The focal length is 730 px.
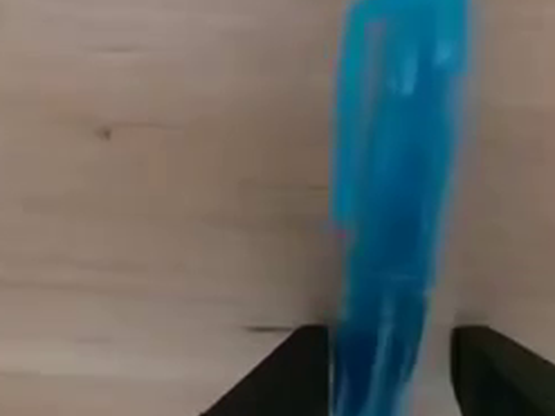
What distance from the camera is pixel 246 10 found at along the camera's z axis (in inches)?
3.50

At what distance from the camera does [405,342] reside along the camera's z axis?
9.9cm

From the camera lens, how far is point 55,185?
10.2 centimetres

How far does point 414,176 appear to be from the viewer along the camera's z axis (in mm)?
90

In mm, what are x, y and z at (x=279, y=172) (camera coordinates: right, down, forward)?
(1, -5, 96)

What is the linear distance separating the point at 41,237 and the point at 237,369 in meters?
0.034

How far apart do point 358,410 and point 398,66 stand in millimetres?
48

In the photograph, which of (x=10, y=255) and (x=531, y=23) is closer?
(x=531, y=23)

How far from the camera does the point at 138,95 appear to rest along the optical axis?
0.312ft

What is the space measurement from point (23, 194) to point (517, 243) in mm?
68

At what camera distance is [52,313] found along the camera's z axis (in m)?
0.110

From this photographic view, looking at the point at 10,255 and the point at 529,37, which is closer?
the point at 529,37

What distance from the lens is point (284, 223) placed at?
9.9 cm

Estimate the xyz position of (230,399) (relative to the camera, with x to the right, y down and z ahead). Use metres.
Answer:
(-0.005, 0.021, 0.079)

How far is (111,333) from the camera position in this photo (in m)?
0.110

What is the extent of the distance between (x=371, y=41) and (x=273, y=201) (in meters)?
0.025

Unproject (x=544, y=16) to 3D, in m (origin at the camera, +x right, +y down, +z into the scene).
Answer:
(0.031, -0.022, 0.084)

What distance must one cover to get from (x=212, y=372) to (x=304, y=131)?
40mm

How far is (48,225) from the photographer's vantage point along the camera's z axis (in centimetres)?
10.4

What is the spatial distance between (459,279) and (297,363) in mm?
26
